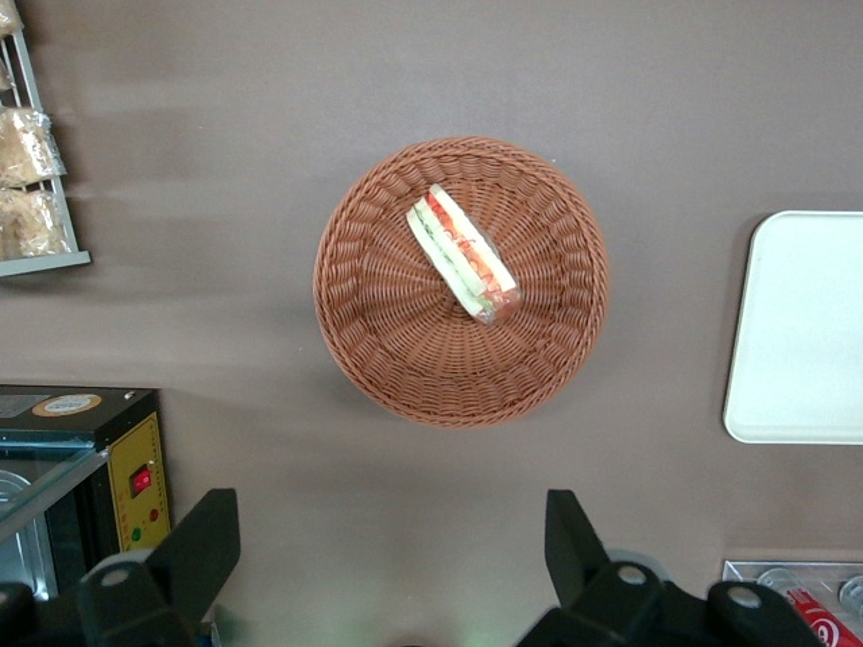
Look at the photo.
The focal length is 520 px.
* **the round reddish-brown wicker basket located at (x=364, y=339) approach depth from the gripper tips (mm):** 405
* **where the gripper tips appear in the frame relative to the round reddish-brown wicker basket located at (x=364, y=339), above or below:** below
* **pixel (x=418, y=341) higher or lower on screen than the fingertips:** higher
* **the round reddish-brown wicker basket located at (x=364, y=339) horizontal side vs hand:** left
